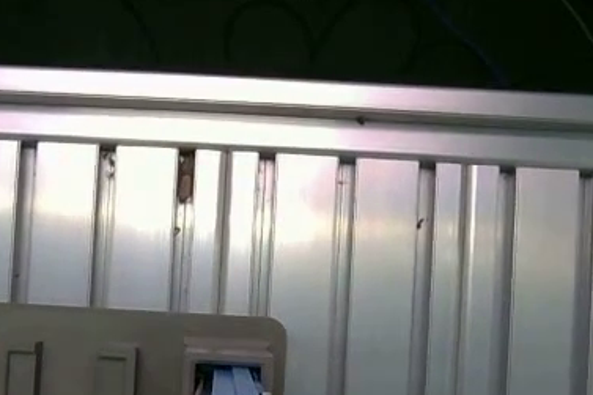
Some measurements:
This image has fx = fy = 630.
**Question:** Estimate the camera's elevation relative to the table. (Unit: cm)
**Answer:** 31.0

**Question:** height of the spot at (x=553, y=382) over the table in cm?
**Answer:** 0.0

